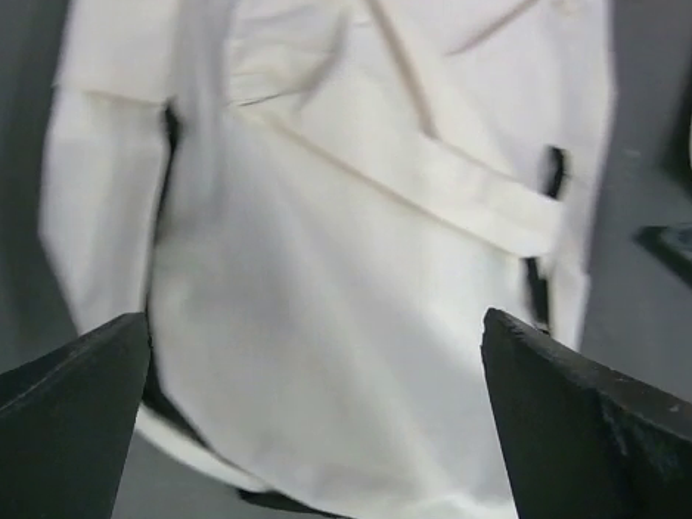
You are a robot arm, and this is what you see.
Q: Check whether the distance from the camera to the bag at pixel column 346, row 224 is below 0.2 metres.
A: No.
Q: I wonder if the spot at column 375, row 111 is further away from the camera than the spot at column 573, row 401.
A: Yes.
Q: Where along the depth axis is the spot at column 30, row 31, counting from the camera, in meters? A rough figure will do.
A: Approx. 0.29 metres.
